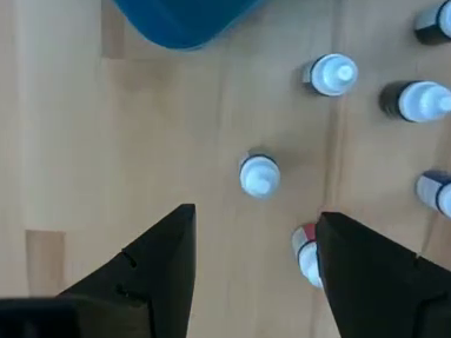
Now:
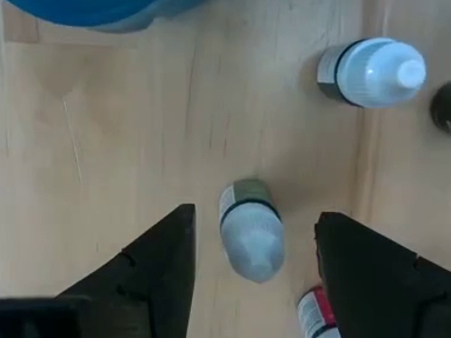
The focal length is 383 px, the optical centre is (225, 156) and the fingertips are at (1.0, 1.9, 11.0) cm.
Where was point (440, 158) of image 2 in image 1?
[387, 131]
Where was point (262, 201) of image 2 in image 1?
[266, 156]
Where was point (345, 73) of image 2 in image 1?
[315, 76]
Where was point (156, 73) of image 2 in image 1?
[198, 78]
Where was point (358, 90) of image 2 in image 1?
[322, 85]
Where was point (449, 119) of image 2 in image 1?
[386, 105]
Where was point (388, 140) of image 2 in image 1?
[350, 121]
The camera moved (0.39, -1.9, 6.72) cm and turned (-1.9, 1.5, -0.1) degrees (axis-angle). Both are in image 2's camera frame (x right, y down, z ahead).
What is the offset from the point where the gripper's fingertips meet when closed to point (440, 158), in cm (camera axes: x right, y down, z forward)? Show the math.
Same point in image 1: (387, 131)
Lens distortion: small
Without the rotation = (387, 131) rotated by (1.9, -1.5, 0.1) degrees = (376, 119)
Disparity in x = 376 - 440 = -64 px
Pixels from centre = 376 - 225 = 151 px
Depth = (focal length · move right - pixels from centre · move ahead) / disparity = (383 · 0.39 - 151 · 6.72) / (-64) = (149.37 - 1014.72) / (-64) = -865.35 / (-64) = 13.5 cm
Right of the camera = (x - centre x) · depth / focal length = (440 - 225) · 13.5 / 383 = 7.6 cm
Down from the camera = (y - centre y) · depth / focal length = (158 - 156) · 13.5 / 383 = 0.1 cm
Offset = (right, down, depth) - fingertips = (7.6, 0.1, 13.5) - (1.0, 1.9, 11.0) = (6.6, -1.8, 2.5) cm
Between the fingers? no
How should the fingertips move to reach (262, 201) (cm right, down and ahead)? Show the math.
Same point in image 1: (266, 156)
Lens distortion: small
Without the rotation = (266, 156) rotated by (1.9, -1.5, 0.1) degrees = (256, 143)
Disparity in y = 143 - 201 = -58 px
Pixels from centre = 143 - 156 = -13 px
Depth = (focal length · move down - pixels from centre · move ahead) / disparity = (383 · (-1.9) - (-13) · 6.72) / (-58) = (-727.7 - (-87.36)) / (-58) = -640.34 / (-58) = 11.0 cm
Right of the camera = (x - centre x) · depth / focal length = (262 - 225) · 11.0 / 383 = 1.1 cm
Down from the camera = (y - centre y) · depth / focal length = (201 - 156) · 11.0 / 383 = 1.3 cm
Offset = (right, down, depth) - fingertips = (1.1, 1.3, 11.0) - (1.0, 1.9, 11.0) = (0.1, -0.6, 0.0) cm
Between the fingers? yes
